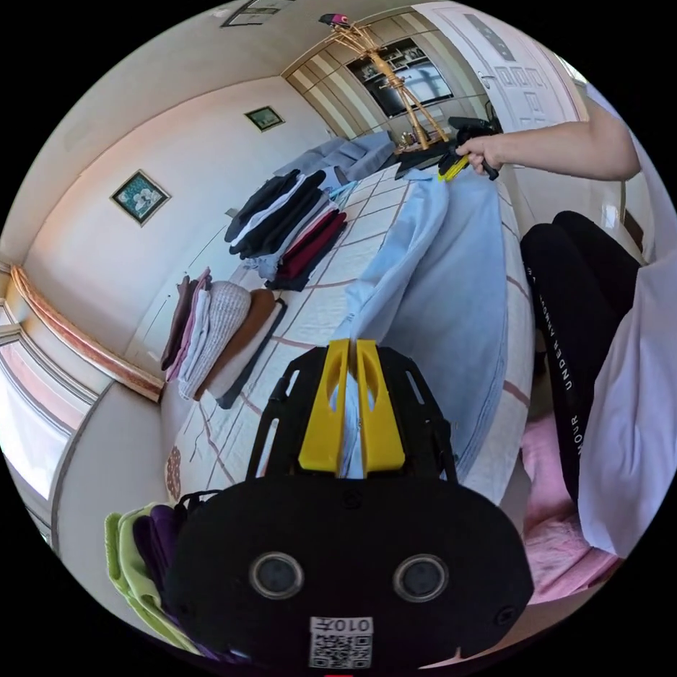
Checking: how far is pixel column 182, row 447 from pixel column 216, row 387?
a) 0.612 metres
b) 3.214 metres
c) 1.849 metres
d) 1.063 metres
a
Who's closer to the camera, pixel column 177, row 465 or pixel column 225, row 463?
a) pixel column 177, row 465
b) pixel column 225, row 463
b
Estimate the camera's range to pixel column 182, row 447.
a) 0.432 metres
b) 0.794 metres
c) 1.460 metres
b
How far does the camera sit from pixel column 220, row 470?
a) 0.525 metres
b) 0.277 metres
a
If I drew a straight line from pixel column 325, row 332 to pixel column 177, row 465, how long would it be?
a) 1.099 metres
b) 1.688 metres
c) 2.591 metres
a
